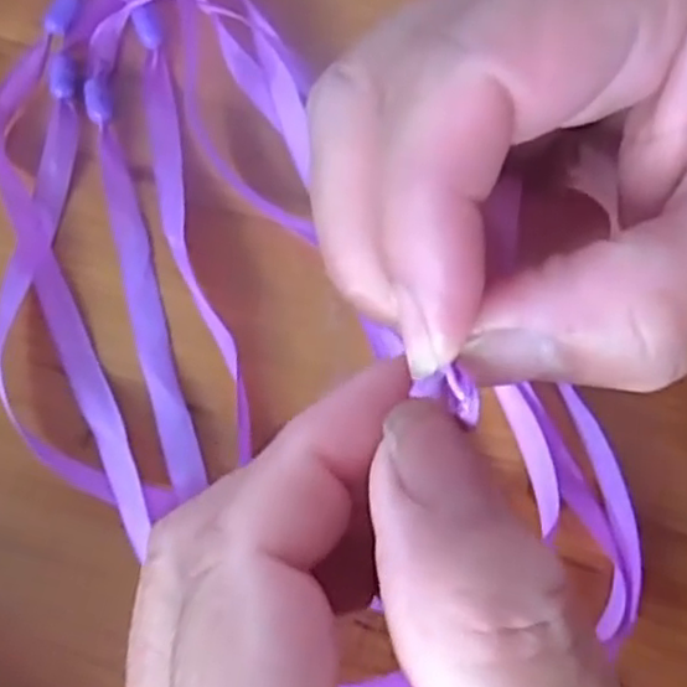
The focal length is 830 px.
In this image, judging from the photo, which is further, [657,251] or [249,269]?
[249,269]

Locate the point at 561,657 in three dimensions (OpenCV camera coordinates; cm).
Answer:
(2.5, 3.6, 10.2)

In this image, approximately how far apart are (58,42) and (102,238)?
71 millimetres

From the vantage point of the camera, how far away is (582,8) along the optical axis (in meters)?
0.107

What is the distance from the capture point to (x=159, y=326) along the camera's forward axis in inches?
9.63

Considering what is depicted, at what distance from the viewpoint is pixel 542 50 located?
0.106 meters

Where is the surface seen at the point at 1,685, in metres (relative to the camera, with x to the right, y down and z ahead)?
(-0.087, 0.086, 0.218)

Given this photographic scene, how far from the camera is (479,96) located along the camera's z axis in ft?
0.347

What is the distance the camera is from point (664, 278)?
4.45 inches

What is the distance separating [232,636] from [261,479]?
2.1 cm

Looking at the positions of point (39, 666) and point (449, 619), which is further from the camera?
point (39, 666)

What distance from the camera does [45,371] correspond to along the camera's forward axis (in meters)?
0.239

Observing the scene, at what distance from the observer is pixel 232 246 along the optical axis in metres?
0.255

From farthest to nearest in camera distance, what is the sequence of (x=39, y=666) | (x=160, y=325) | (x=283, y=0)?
(x=283, y=0)
(x=160, y=325)
(x=39, y=666)

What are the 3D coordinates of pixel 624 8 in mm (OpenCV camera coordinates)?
(37, -45, 108)

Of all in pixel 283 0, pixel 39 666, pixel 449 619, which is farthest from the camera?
pixel 283 0

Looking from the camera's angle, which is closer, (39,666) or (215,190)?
(39,666)

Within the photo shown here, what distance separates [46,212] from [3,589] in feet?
0.357

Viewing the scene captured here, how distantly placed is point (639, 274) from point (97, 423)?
166 millimetres

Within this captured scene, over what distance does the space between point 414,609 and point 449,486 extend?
0.017 meters

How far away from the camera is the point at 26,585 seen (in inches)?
8.86

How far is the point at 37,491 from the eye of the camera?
9.09 inches

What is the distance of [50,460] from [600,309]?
16.6cm
